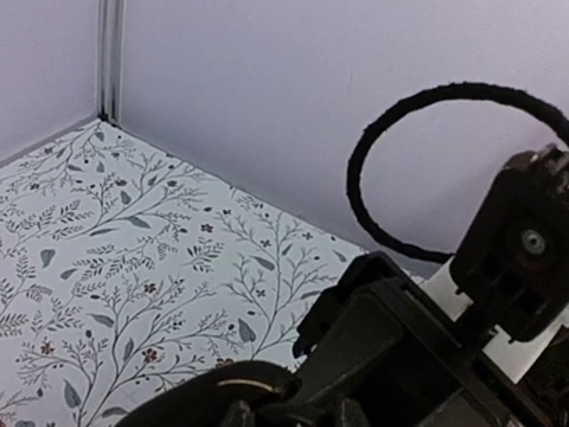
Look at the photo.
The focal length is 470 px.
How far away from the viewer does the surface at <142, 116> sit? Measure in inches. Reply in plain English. The camera sees the surface at <142, 116> at a depth of 31.8 in.
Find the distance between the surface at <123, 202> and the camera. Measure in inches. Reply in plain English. The depth of the surface at <123, 202> is 24.5 in.
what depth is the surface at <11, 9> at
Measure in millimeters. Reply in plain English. From where the picture was taken, the surface at <11, 9> is about 546 mm away.
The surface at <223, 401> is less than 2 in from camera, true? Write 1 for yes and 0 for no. 0
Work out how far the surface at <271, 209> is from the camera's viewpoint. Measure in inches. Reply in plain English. The surface at <271, 209> is at a depth of 26.6 in.
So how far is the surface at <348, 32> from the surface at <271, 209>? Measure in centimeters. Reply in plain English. distance from the surface at <348, 32> to the surface at <271, 209> is roughly 26.6 cm
